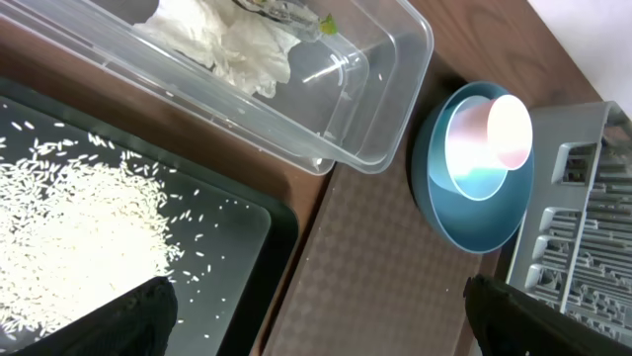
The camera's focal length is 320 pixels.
**Question:** To fix the centring error on the pink cup, should the camera be rotated left or right?
**Answer:** right

**Question:** In the camera's view, which way would the white tissue need to slide to line up with the pink cup: right or left?
**Answer:** right

**Question:** To bring the white tissue within the gripper's grasp, should the gripper travel toward the camera image's left side?
**Answer:** yes

**Question:** If the robot turned its wrist camera as little as possible so that the small pale-blue bowl at pixel (477, 223) ended up dead centre, would it turn right or left?
**Answer:** right

